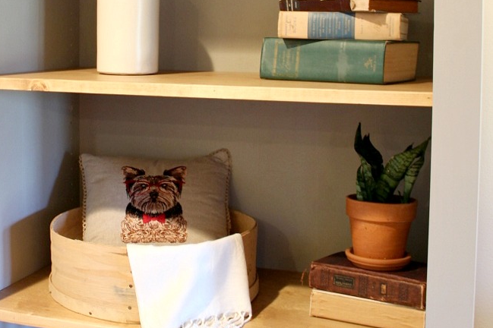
The white fringed towel is at a depth of 5.8 ft.
Measured from the camera, the teal hardcover book at (x=339, y=61) is 5.7 ft away.
The z-distance from the camera to the decorative pillow is 6.5 ft.
From the look of it, the round wooden box is 6.0 ft from the camera.
From the camera's viewpoint, the closer of the point at (x=469, y=99) and the point at (x=124, y=44) is the point at (x=469, y=99).
In camera coordinates, the point at (x=135, y=231) has a depth of 6.4 ft.
